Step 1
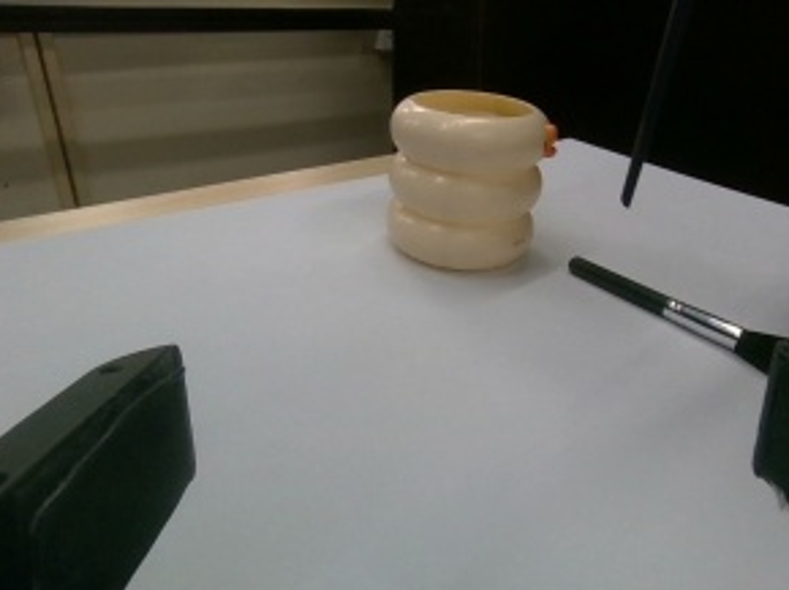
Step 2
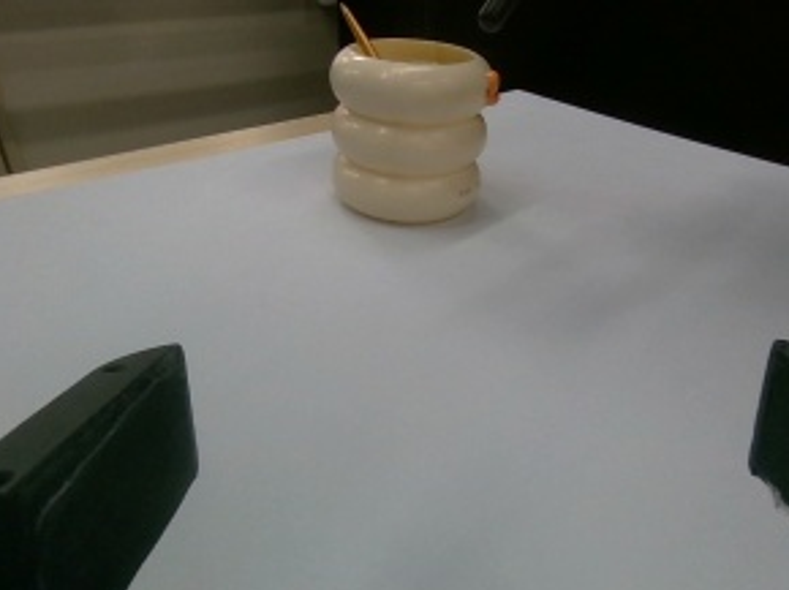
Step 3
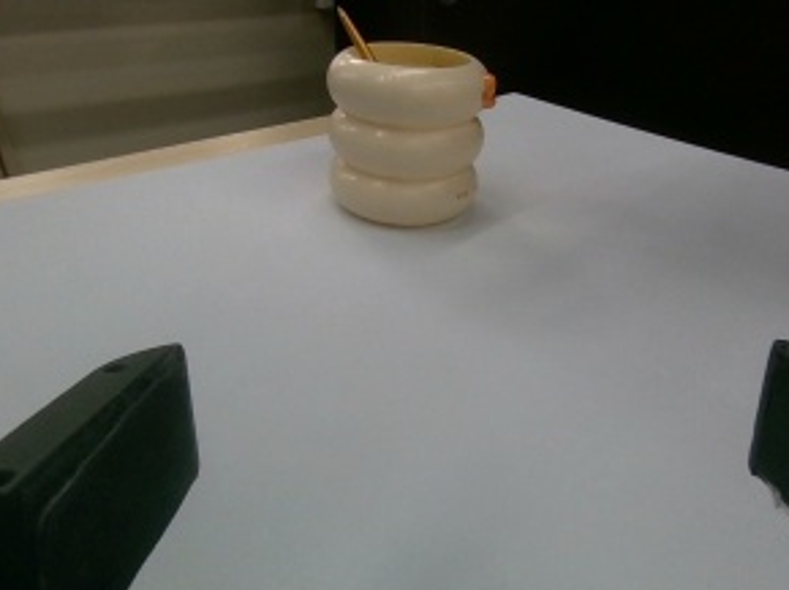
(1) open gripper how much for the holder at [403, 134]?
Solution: 3.8 in
